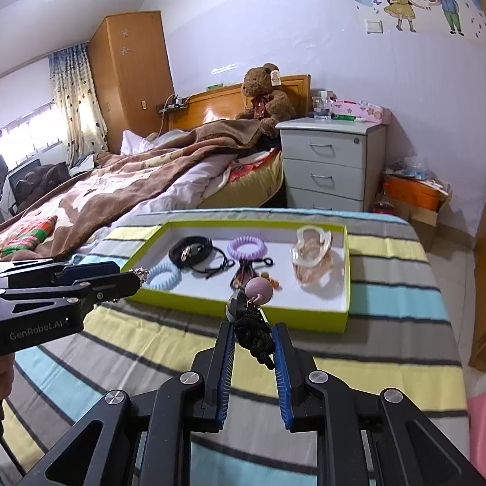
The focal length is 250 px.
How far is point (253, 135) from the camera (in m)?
1.082
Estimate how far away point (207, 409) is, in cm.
6.8
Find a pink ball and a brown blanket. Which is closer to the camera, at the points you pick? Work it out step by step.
Pink ball: pixel (258, 290), depth ≈ 12.8 cm
Brown blanket: pixel (93, 199), depth ≈ 80.1 cm
Depths: 12.8 < 80.1
Closer: pink ball
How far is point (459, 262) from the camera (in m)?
0.919
